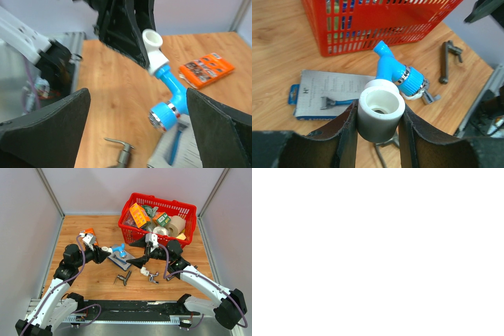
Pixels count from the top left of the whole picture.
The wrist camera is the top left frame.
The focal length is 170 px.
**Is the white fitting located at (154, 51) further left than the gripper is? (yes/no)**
no

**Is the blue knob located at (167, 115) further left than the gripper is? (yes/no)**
no

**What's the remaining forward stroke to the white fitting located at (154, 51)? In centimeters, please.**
10.3 cm

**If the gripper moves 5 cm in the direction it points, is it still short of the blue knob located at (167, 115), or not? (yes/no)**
no

